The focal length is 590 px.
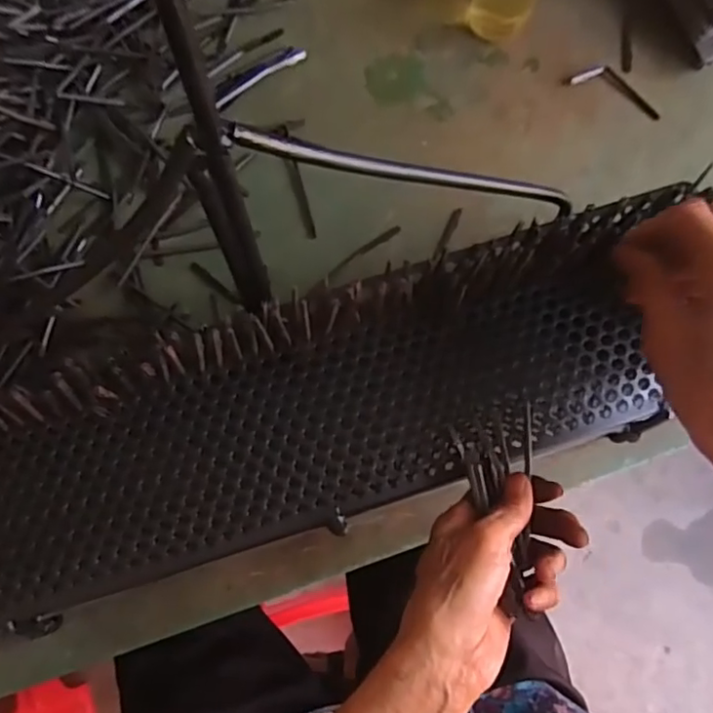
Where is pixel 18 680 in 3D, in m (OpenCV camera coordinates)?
(-0.244, 0.233, 0.384)

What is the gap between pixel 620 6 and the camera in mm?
580

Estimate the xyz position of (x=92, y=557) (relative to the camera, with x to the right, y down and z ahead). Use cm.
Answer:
(-16.0, 12.4, 33.9)

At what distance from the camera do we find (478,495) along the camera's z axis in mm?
342

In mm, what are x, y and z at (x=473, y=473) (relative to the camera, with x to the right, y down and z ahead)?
(69, 73, 347)

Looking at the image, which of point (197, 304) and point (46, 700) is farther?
point (46, 700)

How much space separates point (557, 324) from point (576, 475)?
0.426 ft

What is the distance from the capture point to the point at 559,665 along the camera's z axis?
1.526ft

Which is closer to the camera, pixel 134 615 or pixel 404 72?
pixel 134 615

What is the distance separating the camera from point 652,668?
96.2cm

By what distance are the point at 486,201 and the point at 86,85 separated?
1.093 ft

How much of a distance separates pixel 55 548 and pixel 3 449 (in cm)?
7.2

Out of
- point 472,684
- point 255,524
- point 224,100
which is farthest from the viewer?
point 224,100

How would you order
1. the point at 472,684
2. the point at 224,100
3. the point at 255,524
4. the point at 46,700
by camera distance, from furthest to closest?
the point at 46,700, the point at 224,100, the point at 255,524, the point at 472,684

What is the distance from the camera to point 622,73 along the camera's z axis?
0.56 m

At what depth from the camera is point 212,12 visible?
55.5 centimetres

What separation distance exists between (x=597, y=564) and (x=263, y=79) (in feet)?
2.95

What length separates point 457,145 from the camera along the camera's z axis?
538 mm

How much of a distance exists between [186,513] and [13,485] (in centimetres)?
10.8

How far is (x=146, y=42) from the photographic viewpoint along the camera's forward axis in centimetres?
53.4

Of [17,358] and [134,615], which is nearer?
[134,615]

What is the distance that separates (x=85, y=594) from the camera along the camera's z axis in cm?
34.2

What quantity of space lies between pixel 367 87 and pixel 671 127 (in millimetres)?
261
